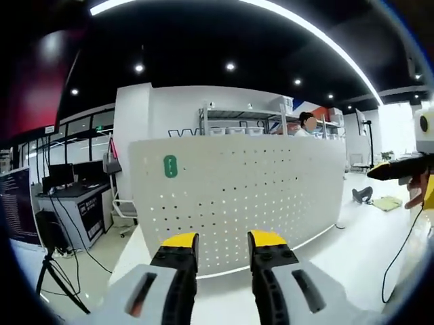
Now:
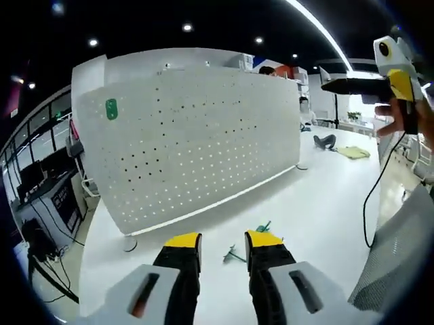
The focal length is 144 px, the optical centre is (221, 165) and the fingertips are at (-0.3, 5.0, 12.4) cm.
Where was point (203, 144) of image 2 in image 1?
[250, 203]
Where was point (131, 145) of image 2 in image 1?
[182, 198]
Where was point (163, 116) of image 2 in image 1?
[217, 174]
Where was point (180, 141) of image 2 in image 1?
[228, 198]
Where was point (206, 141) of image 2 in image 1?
[255, 201]
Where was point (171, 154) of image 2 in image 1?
[219, 211]
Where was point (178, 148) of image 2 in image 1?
[226, 207]
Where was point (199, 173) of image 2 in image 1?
[241, 231]
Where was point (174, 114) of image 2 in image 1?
[227, 172]
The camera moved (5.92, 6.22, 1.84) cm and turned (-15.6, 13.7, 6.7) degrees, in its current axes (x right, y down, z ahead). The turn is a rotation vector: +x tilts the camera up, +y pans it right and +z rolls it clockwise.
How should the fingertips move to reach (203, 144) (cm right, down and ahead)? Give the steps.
Same point in image 1: (250, 203)
Lens distortion: too large to triangulate
Estimated depth ≈ 34.0 cm
Right of the camera ≈ -4.1 cm
Down from the camera ≈ -5.1 cm
Offset = (right, down, depth) - fingertips = (-4.1, -5.1, 34.0) - (-0.3, 5.0, 12.4) = (-3.8, -10.1, 21.6) cm
If I closed now, would that point be between the fingertips? no
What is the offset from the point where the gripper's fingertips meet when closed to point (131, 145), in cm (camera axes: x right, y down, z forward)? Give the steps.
Same point in image 1: (182, 198)
Lens distortion: too large to triangulate
Estimated depth ≈ 25.7 cm
Right of the camera ≈ -18.7 cm
Down from the camera ≈ -4.2 cm
Offset = (right, down, depth) - fingertips = (-18.7, -4.2, 25.7) - (-0.3, 5.0, 12.4) = (-18.4, -9.2, 13.3) cm
If I closed now, would that point be between the fingertips? no
